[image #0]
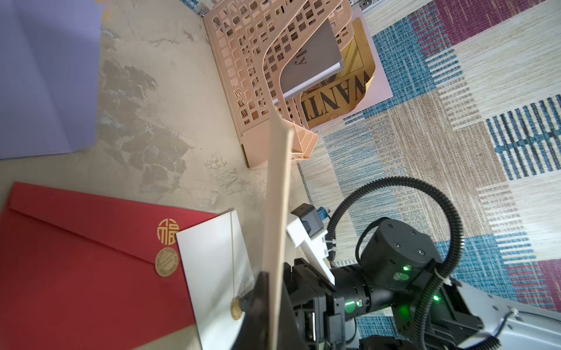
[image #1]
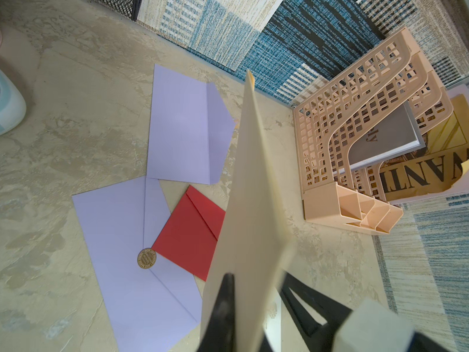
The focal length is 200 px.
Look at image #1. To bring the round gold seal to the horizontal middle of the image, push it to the right.
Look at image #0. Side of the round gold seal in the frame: left.
